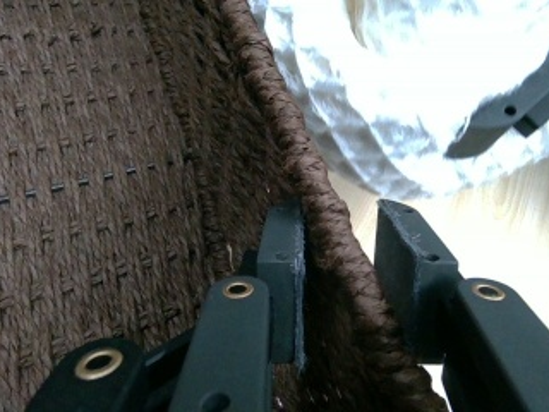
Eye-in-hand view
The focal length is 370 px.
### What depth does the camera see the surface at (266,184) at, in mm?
The surface at (266,184) sits about 115mm away.

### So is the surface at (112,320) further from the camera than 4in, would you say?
Yes

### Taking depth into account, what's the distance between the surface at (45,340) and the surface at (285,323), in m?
Roughly 0.138m.

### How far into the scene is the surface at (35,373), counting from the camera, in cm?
About 15.9cm.

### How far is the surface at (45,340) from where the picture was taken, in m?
Somewhere near 0.165m.

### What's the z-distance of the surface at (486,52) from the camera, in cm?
Depth: 9.0cm.

